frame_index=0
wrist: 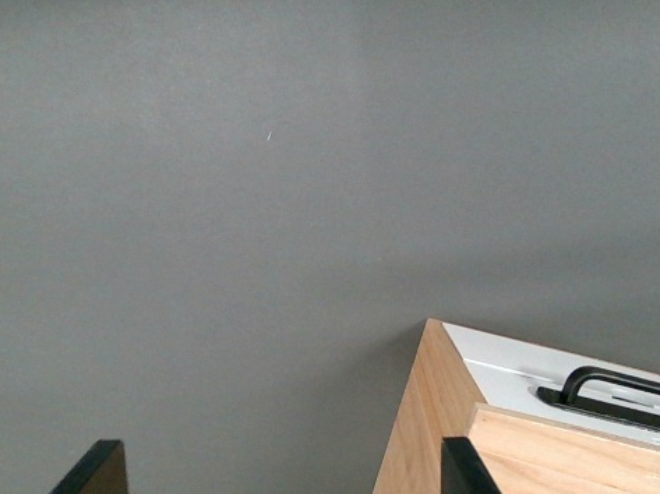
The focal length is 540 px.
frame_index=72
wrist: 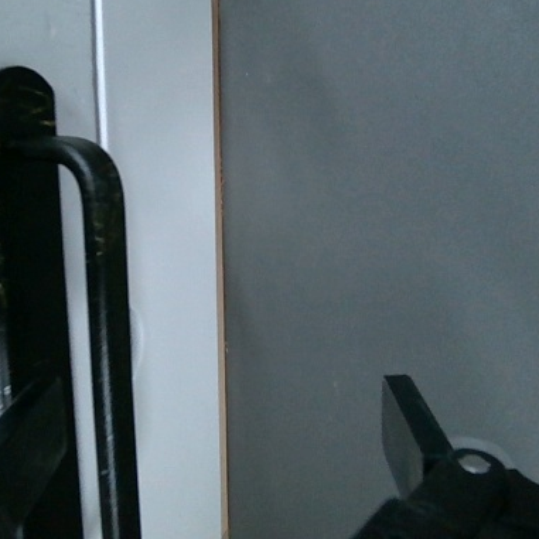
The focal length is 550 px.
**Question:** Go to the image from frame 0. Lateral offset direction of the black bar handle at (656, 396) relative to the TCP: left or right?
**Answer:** right

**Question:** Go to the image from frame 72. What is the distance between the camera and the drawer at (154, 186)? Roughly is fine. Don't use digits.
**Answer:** twenty-four centimetres

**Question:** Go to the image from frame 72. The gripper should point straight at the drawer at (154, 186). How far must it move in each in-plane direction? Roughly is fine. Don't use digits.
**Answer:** left four centimetres, then up six centimetres

